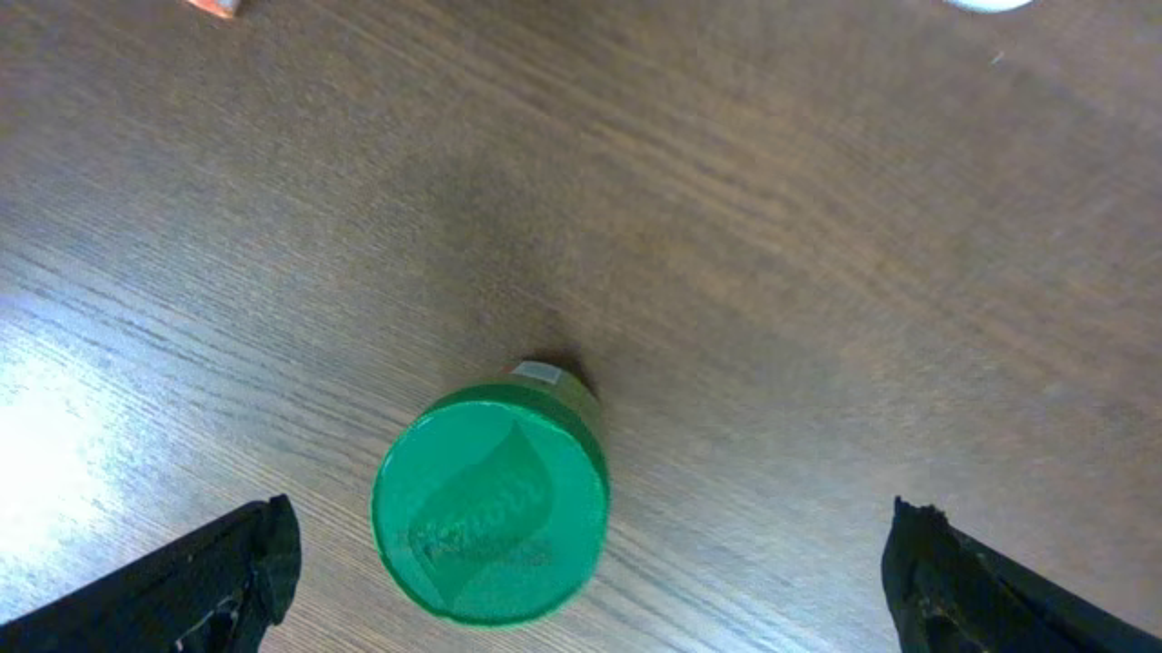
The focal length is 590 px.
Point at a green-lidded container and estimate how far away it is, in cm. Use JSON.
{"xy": [491, 492], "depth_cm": 16.0}
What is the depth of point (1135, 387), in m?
0.231
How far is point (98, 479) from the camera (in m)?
0.254
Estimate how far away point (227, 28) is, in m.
0.237
